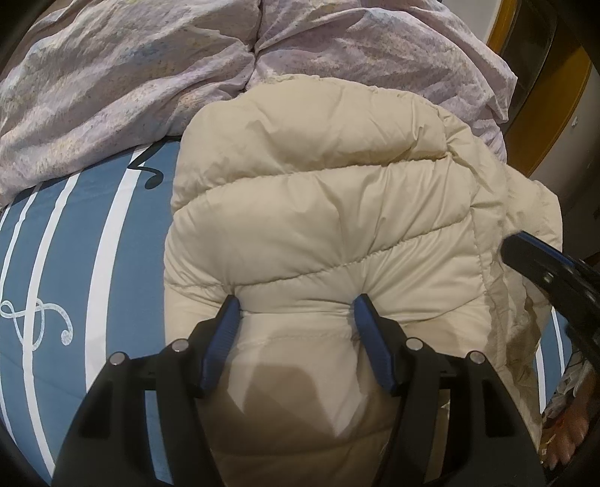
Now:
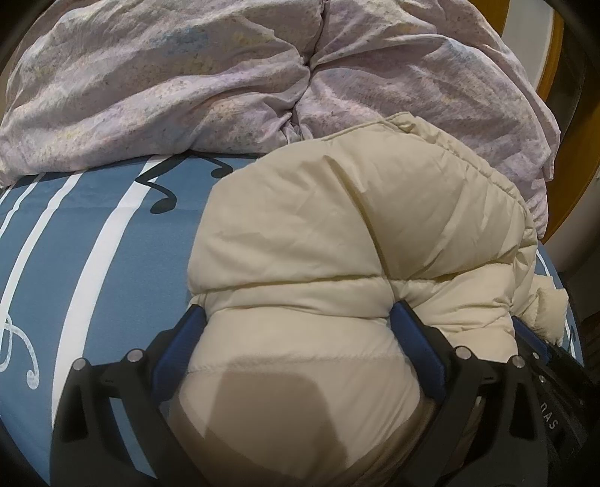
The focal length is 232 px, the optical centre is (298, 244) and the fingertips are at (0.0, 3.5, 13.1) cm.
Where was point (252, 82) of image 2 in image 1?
[207, 76]
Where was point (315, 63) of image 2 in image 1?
[257, 48]
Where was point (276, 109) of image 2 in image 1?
[230, 92]
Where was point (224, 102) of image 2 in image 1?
[187, 95]
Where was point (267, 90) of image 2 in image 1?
[221, 79]
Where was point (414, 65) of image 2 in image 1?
[339, 38]
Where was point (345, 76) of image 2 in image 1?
[283, 56]
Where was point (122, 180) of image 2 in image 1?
[116, 170]
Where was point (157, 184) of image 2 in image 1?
[146, 167]
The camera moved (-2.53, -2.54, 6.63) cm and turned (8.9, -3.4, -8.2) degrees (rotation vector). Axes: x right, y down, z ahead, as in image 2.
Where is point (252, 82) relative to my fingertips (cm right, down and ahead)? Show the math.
Same point in image 1: (207, 76)
Lens distortion: too large to triangulate
Estimated depth ≈ 19.1 cm
Right of the camera ≈ -4.8 cm
Down from the camera ≈ -16.6 cm
From the fingertips = (right, down, depth) - fingertips = (-4.8, -16.6, 19.1) - (0.0, 3.5, 13.1) = (-4.8, -20.1, 6.0) cm
Between the fingers? no
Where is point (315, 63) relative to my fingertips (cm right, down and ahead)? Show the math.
Same point in image 1: (257, 48)
Lens distortion: too large to triangulate
Estimated depth ≈ 21.4 cm
Right of the camera ≈ 1.9 cm
Down from the camera ≈ -21.8 cm
From the fingertips = (right, down, depth) - fingertips = (1.9, -21.8, 21.4) - (0.0, 3.5, 13.1) = (1.9, -25.3, 8.3) cm
Between the fingers? no
